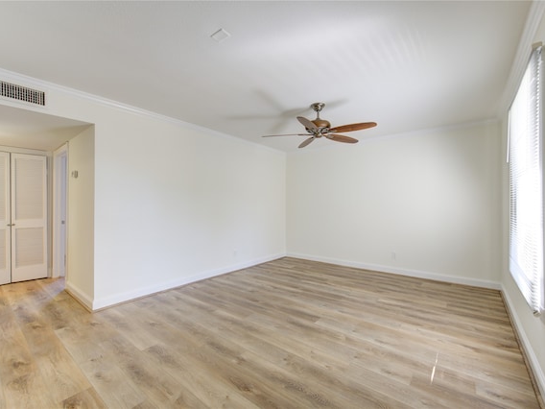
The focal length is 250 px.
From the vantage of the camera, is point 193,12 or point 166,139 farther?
point 166,139

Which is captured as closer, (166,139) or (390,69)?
(390,69)

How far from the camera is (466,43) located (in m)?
2.06

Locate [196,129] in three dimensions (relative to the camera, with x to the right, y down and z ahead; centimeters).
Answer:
(-128, -127, 417)

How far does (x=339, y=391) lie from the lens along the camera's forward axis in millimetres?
1721

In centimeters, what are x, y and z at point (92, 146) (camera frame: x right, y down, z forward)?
(-225, -73, 310)

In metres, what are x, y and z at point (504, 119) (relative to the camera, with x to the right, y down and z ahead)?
(3.21, -1.17, 3.43)

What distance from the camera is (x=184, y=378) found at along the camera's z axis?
1849 millimetres

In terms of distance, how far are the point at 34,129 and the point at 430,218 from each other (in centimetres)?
611

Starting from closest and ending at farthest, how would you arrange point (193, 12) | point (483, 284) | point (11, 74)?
point (193, 12)
point (11, 74)
point (483, 284)

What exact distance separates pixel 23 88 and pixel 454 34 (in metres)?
4.06

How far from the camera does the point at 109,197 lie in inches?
125

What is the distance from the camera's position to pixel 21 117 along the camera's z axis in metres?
2.82

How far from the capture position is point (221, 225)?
15.2ft

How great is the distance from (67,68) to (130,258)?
227 centimetres

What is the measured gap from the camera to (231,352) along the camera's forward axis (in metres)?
2.17

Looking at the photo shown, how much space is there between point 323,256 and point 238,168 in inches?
107

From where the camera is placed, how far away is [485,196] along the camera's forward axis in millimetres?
3904

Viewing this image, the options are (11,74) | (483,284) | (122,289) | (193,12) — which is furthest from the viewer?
(483,284)

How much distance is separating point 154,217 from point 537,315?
4.09m

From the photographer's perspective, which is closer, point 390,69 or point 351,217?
point 390,69

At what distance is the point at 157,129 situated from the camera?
366cm

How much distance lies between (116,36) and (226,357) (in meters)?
2.77
